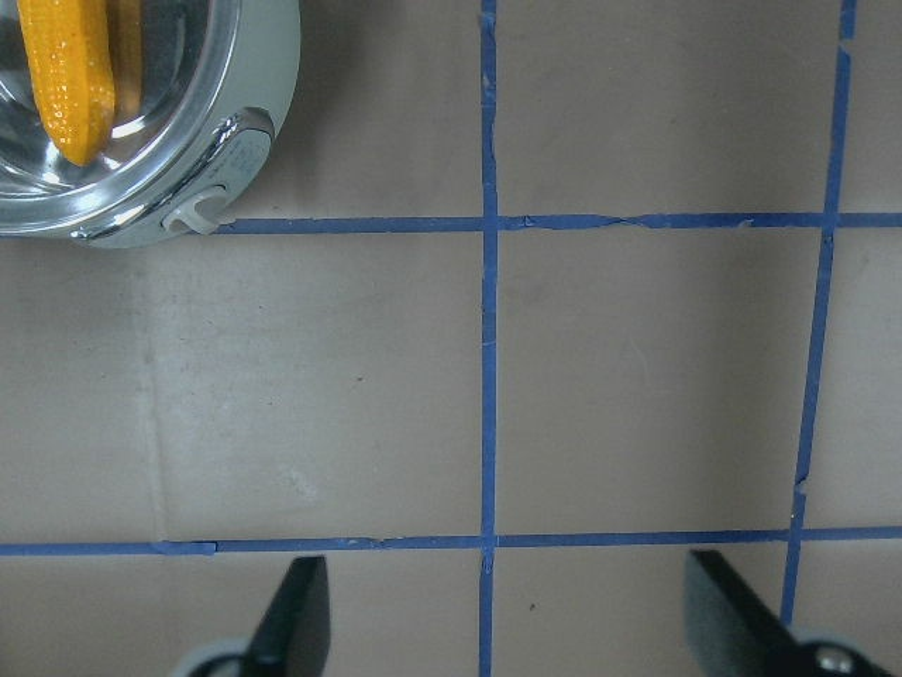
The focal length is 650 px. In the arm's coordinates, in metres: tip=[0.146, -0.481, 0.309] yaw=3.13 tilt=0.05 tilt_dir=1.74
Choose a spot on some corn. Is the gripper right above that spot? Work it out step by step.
Corn: pixel (64, 31)
Where the gripper would land: (468, 359)
Error right in the picture ≈ -0.214 m
Error up in the picture ≈ 0.196 m
Picture right, in the arm's axes = (cos(yaw), sin(yaw)) = (cos(3.13), sin(3.13)) = (-1.000, 0.012)
Picture up, in the arm's axes = (-sin(yaw), cos(yaw)) = (-0.012, -1.000)
Move = error right * picture right + error up * picture up = -0.214 * (-1.000, 0.012) + 0.196 * (-0.012, -1.000) = (0.212, -0.199) m
New position = tip + move = (0.146, -0.481) + (0.212, -0.199) = (0.358, -0.680) m
Length of the move = sqrt(0.212^2 + (-0.199)^2) = 0.291 m
Lined up (within 0.02 m)? 0.291 >= 0.02, so no
